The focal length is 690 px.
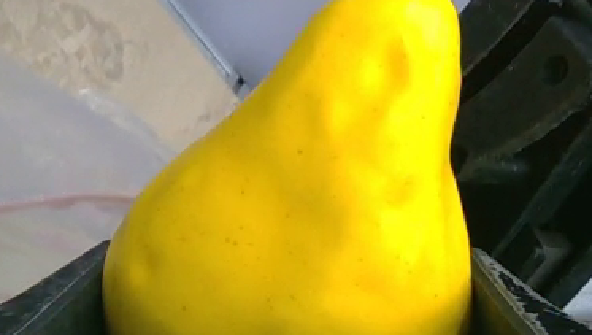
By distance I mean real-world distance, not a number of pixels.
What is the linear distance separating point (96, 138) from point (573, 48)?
444mm

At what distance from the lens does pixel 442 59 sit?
0.357 feet

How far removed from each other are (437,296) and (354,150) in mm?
27

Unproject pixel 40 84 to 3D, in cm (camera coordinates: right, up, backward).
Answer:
(-18.9, 6.2, -51.5)

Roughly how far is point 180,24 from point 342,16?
59.9cm

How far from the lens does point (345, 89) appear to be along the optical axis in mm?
105

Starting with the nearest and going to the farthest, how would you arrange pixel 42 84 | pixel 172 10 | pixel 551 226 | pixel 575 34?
1. pixel 575 34
2. pixel 551 226
3. pixel 42 84
4. pixel 172 10

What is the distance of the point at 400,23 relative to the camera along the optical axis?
0.347 feet

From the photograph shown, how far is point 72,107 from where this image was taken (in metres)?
0.53

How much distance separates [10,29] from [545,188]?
45.0 centimetres

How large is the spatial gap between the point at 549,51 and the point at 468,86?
2.4cm

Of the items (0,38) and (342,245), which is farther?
(0,38)

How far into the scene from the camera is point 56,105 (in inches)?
20.49

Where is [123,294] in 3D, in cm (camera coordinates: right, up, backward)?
(-2.7, -2.0, -11.1)

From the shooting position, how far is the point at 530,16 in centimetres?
17.0

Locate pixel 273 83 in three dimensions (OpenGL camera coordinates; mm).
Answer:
(-3, 14, -111)

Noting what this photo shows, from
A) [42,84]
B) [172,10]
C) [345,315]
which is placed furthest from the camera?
[172,10]

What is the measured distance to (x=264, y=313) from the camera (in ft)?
0.34

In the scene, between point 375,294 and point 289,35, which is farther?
point 289,35

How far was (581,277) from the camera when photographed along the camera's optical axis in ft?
0.60

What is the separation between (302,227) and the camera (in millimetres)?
104

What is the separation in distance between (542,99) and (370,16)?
69mm

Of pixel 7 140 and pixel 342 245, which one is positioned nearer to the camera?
pixel 342 245
